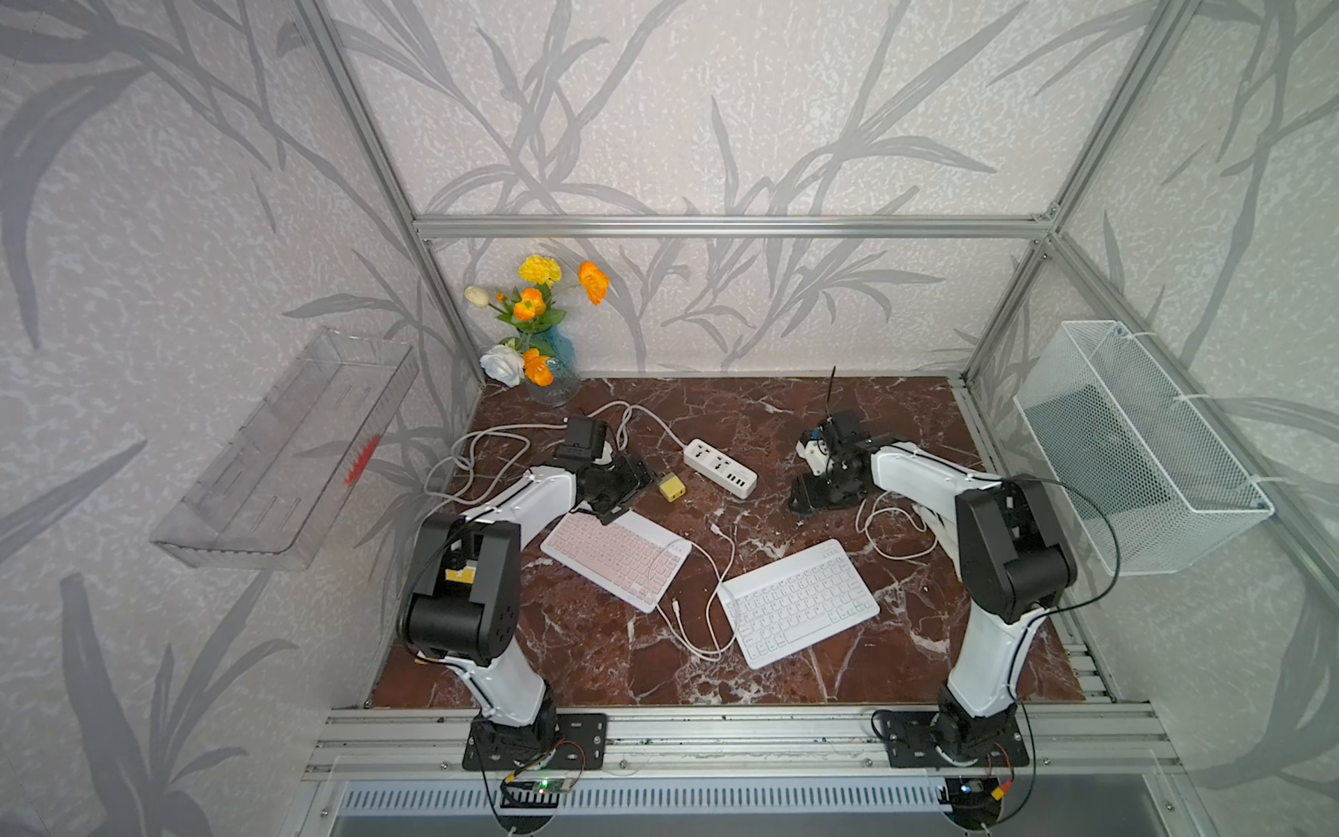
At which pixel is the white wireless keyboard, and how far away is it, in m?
(789, 605), 0.878 m
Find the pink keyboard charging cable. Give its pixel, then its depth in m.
(713, 658), 0.821 m
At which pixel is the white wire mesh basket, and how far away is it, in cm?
(1173, 502), 60.3 cm
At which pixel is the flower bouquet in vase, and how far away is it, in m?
(540, 358), 0.901 m
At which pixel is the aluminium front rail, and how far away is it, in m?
(347, 742), 0.766 m
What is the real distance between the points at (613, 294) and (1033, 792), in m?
1.091
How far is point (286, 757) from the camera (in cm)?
70.0
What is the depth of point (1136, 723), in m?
0.780
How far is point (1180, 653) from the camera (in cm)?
73.3
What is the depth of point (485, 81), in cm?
79.7
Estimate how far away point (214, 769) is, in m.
0.597
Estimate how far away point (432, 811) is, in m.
0.705
